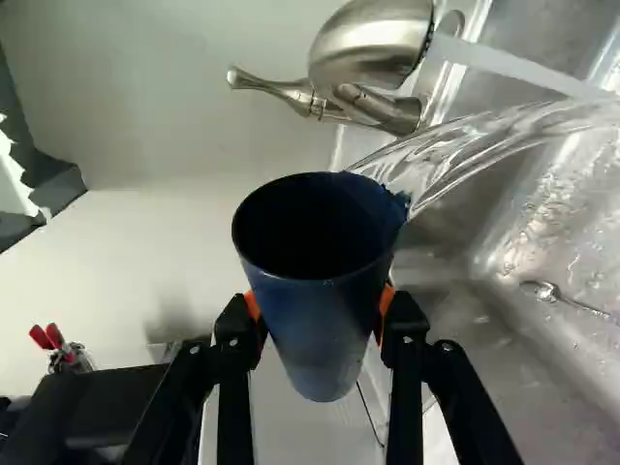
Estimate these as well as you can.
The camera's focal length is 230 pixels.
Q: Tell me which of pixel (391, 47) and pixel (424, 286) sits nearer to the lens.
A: Pixel (391, 47), I think.
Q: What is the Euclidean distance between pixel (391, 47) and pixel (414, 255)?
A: Just about 14.7 in.
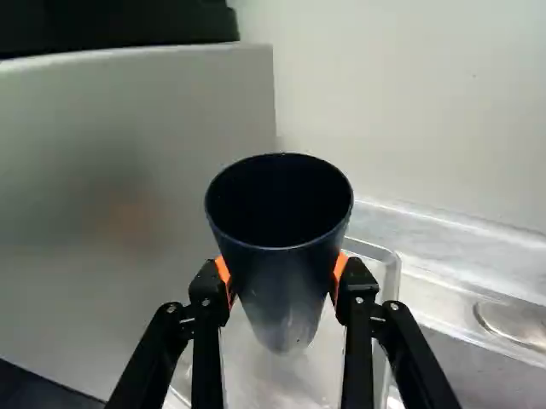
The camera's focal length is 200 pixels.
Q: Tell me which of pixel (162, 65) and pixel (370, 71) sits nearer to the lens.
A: Pixel (162, 65), I think.
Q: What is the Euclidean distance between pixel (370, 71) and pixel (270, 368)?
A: Just about 16.6 in.
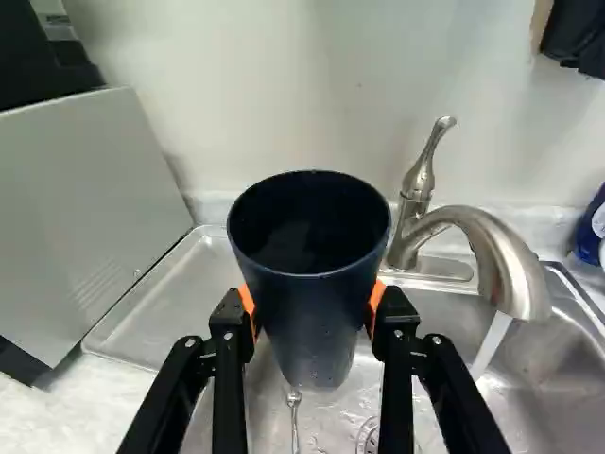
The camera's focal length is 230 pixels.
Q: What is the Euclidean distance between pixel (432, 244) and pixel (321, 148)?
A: Just about 12.3 in.
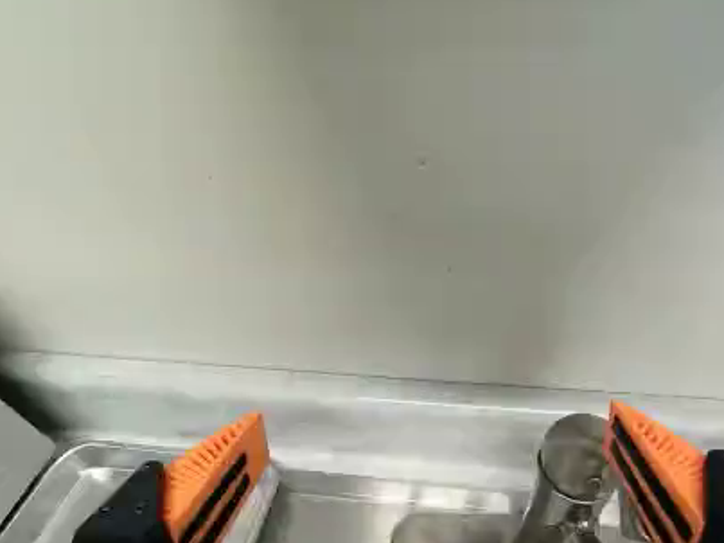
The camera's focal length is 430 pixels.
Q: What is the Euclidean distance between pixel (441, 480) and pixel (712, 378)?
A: Just about 10.1 in.
